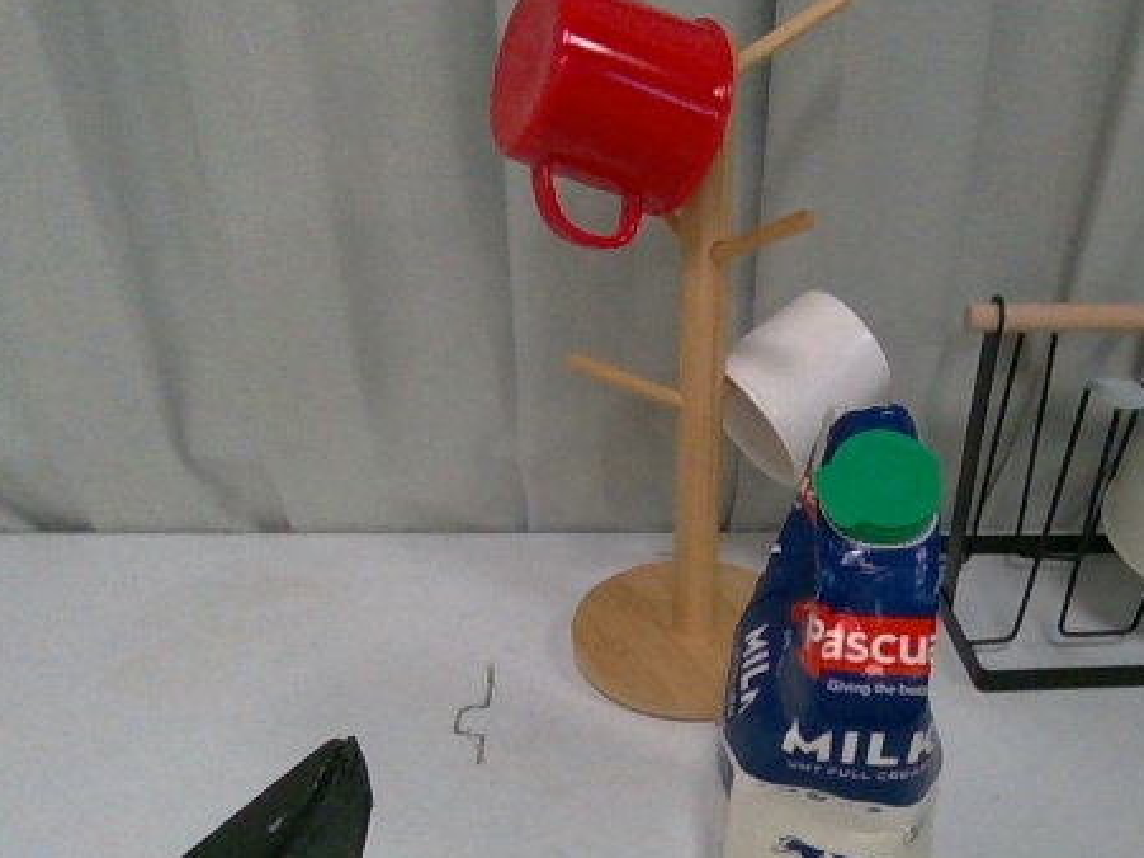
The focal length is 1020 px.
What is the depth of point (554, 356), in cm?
53.0
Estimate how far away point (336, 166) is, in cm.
47.4
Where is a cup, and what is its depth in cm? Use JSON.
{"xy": [612, 90], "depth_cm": 34.9}
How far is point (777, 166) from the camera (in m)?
0.476
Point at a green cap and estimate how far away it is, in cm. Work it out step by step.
Location: (878, 488)
Opposite edges: (839, 446), (925, 532)
Size in pixels = √((925 - 839)² + (532 - 446)²) = 122 px
Real size ≈ 3.2 cm
Depth = focal length · real size / size in pixels = 1020 · 3.2 / 122 = 26.8 cm
